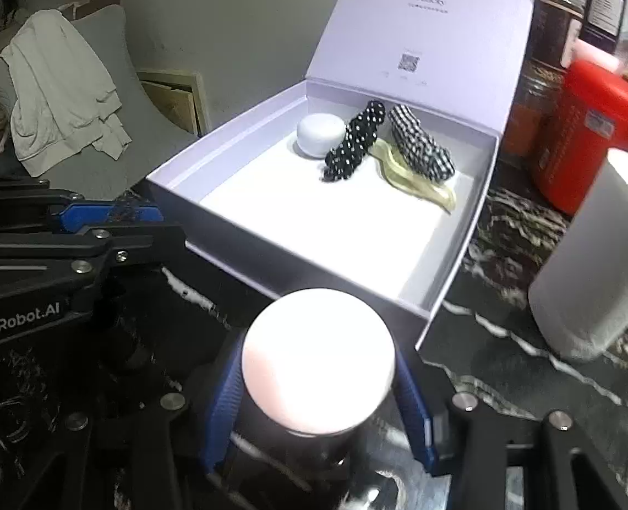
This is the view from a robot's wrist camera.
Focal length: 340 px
Input: Which one's further back, the spot at pixel (x=487, y=253) or the round white-topped jar at (x=318, y=357)?
Output: the spot at pixel (x=487, y=253)
Input: Distance of the spot at pixel (x=185, y=264) from the lens? No need to be exact.
Output: 250 mm
Input: What depth does the camera see the spot at pixel (x=173, y=436) at? No need to be exact.
Output: 66 mm
Input: Depth difference? the spot at pixel (x=470, y=61) vs. the spot at pixel (x=286, y=403). No need to be exact.
Output: 178 mm
Input: Depth of the spot at pixel (x=462, y=274) from the viewer? No need to be exact.
Output: 241 mm
Input: Quick one: depth of the spot at pixel (x=492, y=21)? No need to be exact.
Output: 251 mm
